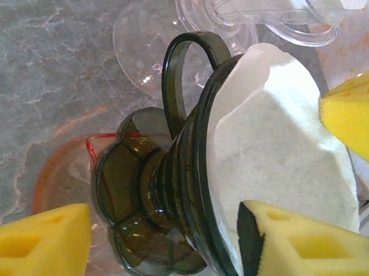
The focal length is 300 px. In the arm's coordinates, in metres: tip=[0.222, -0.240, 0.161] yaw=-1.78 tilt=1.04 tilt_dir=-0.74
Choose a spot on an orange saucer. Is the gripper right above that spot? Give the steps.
Orange saucer: pixel (61, 178)
Spot straight below the gripper: (20, 222)
Error right in the image: about 0.023 m
Error up in the image: about 0.031 m
Image right, in the arm's axes = (cos(yaw), sin(yaw)) = (cos(-1.78), sin(-1.78)) = (-0.208, -0.978)
Image up, in the arm's axes = (-sin(yaw), cos(yaw)) = (0.978, -0.208)
Move = error right * image right + error up * image up = 0.023 * (-0.208, -0.978) + 0.031 * (0.978, -0.208) = (0.026, -0.029) m
Target = tip + move = (0.222, -0.240) + (0.026, -0.029) = (0.248, -0.269) m
Distance to move = sqrt(0.026^2 + (-0.029)^2) = 0.039 m
Lined up (within 0.02 m)? 0.039 >= 0.02, so no
